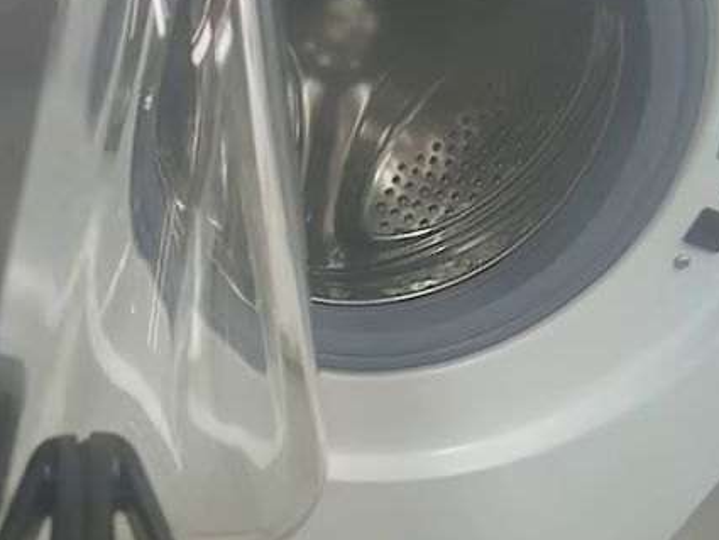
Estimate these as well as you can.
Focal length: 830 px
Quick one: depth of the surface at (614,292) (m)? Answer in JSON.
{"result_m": 0.569}
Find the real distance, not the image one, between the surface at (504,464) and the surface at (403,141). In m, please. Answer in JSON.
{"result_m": 0.224}
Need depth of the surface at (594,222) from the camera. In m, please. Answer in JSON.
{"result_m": 0.547}
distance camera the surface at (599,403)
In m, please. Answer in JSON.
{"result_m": 0.586}
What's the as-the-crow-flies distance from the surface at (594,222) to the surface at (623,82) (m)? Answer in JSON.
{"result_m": 0.080}
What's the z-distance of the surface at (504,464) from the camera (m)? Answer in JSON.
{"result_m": 0.591}
